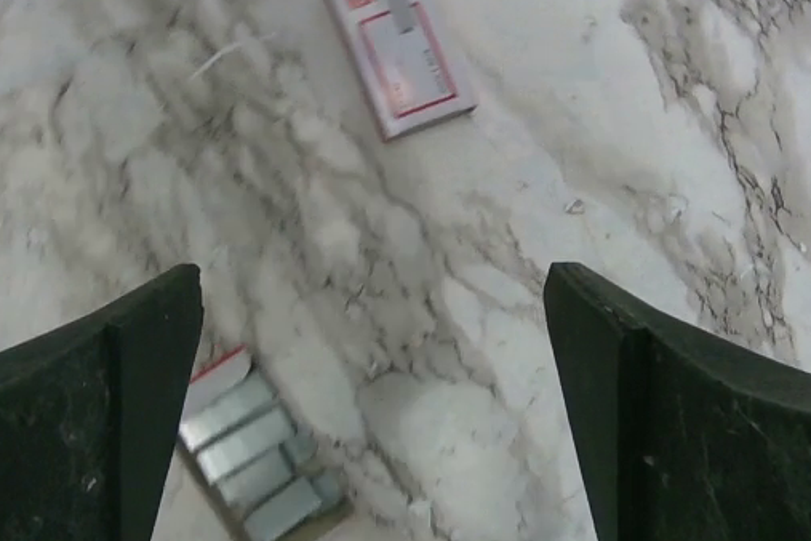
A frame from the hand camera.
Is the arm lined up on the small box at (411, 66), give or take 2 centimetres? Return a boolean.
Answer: False
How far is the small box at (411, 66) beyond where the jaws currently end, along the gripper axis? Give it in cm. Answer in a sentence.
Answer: Along the tool axis, the small box at (411, 66) sits beyond the tool tip by 11.7 centimetres.
